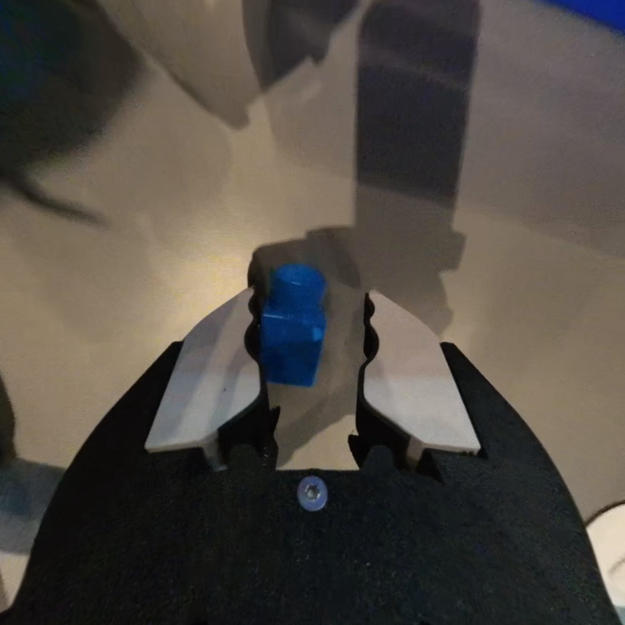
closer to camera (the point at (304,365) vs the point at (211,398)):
the point at (211,398)
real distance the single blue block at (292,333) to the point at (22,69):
15.7 centimetres
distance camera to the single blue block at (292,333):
12.4 centimetres
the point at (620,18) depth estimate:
10.4 centimetres
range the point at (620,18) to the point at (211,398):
20.8 centimetres
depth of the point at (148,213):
13.2 centimetres
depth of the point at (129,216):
13.2 centimetres
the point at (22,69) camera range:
10.9 centimetres
